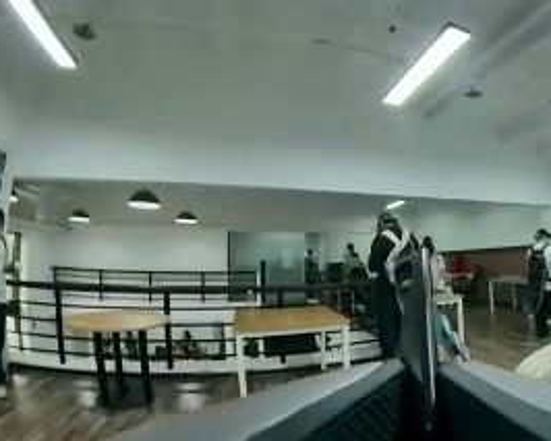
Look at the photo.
Operator: Let me know the depth of the room wooden-topped tables at (291, 328). A rough figure will do. Reply in plain English.
Robot: From where the picture was taken, the room wooden-topped tables at (291, 328) are about 2.7 metres away.
Operator: Could you estimate how much farther the point at (467, 199) is from the camera than the point at (394, 243)? A rough figure will do. Reply in plain English.
Robot: Relative to the camera, the point at (467, 199) is deeper than the point at (394, 243) by 1.2 metres.
Operator: Distance from the point at (467, 199) to the room wooden-topped tables at (291, 328)? A rough figure will do. Reply in plain English.
Robot: The distance separating the room wooden-topped tables at (291, 328) and the point at (467, 199) is roughly 3.3 metres.
Operator: Where along the depth axis is the point at (452, 87), counting from the camera? A rough figure will do. Reply in plain English.
Robot: The camera's distance to the point at (452, 87) comes out to 3.3 metres.
